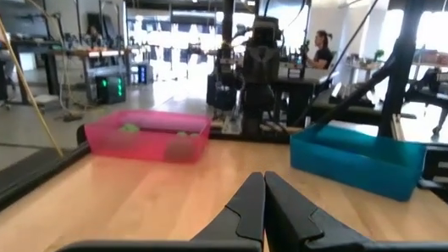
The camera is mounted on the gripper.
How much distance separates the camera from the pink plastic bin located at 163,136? 22.4 inches
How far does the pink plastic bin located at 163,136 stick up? 2.4 inches
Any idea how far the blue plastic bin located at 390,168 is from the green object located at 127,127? 23.4 inches
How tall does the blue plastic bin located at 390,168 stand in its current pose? 2.7 inches
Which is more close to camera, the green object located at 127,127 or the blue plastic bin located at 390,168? the blue plastic bin
